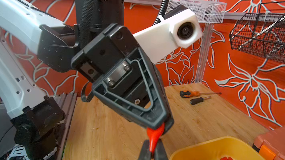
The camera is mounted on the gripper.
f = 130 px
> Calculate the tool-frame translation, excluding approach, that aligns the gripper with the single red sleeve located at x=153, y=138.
left 0.0 centimetres, up 0.7 centimetres
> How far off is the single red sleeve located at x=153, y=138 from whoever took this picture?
9.3 centimetres
